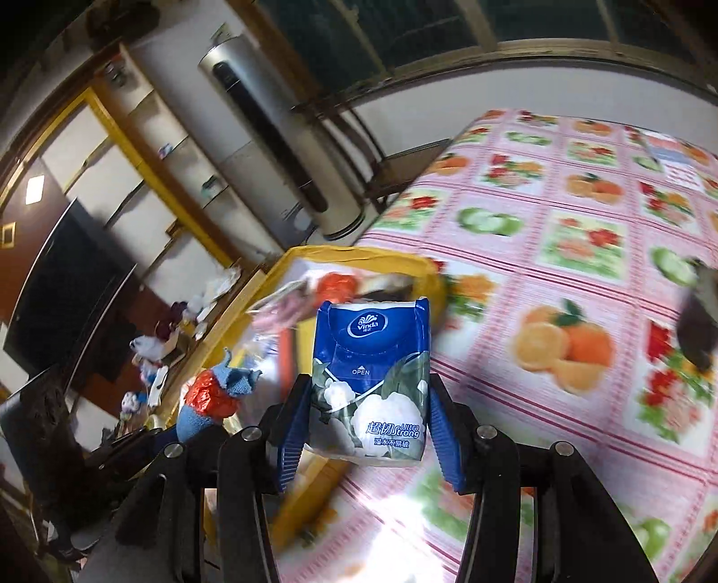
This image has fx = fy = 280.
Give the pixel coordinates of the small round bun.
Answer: I can't tell, because I don't see any small round bun.
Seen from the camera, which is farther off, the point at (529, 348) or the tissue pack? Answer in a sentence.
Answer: The point at (529, 348) is farther.
